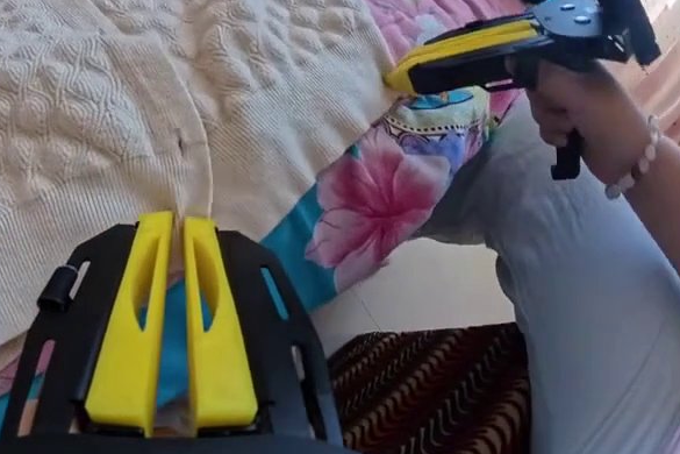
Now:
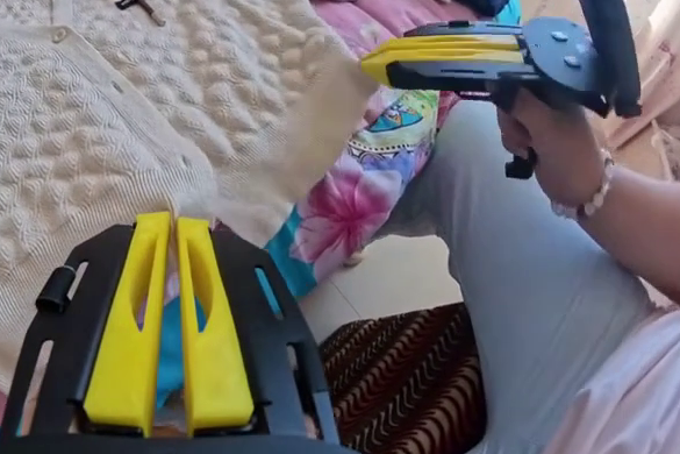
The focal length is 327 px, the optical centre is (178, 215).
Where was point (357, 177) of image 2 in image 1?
[396, 162]
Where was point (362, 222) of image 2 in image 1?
[399, 220]
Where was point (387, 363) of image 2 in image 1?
[412, 387]
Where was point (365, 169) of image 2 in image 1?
[406, 152]
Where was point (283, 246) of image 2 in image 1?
[296, 239]
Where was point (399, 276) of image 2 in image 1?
[423, 283]
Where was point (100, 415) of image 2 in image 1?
on the gripper
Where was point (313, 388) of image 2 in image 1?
on the gripper
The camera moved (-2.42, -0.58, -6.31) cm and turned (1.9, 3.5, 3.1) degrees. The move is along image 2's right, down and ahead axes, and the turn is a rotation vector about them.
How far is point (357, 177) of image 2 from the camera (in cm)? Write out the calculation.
In image 1: (396, 162)
Lens distortion: too large to triangulate
Depth ≈ 27.8 cm
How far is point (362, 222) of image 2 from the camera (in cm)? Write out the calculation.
In image 1: (399, 220)
Lens distortion: too large to triangulate
Depth ≈ 27.6 cm
